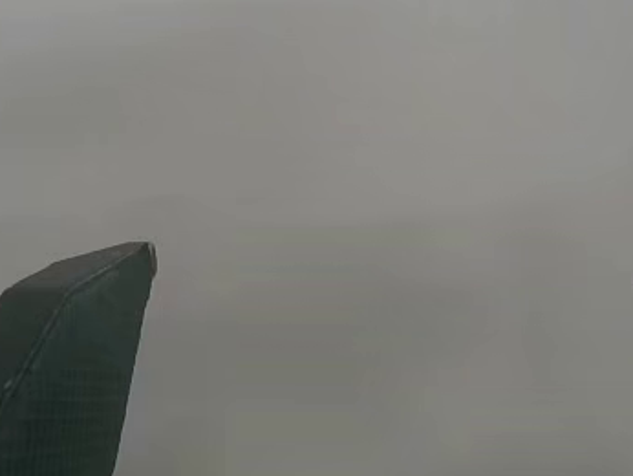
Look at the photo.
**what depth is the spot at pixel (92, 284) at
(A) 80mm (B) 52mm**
(A) 80mm

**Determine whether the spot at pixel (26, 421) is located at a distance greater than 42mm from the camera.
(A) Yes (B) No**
(A) Yes

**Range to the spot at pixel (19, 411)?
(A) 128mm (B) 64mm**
(B) 64mm

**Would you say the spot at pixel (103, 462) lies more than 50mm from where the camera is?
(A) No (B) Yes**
(B) Yes

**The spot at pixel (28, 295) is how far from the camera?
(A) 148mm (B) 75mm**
(B) 75mm

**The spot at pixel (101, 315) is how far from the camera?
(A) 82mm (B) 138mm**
(A) 82mm

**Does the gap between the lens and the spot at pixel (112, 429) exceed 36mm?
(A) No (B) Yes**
(B) Yes

